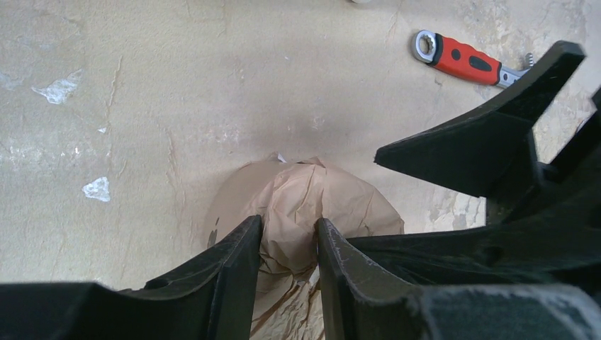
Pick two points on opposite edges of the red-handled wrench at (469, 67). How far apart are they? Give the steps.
Actual size ≈ 3.5 cm
Edges: (467, 79), (474, 48)
Size in pixels = √((474 − 467)² + (79 − 48)²) = 32 px
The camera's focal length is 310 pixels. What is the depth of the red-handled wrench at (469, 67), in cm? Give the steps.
Depth = focal length × actual size ÷ size in pixels = 310 × 3.5 ÷ 32 = 33.9 cm
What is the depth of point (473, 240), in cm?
11.0
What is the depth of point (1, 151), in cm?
19.1
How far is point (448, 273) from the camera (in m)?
0.114
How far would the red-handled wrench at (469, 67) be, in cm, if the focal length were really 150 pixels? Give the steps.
Depth = focal length × actual size ÷ size in pixels = 150 × 3.5 ÷ 32 = 16.4 cm
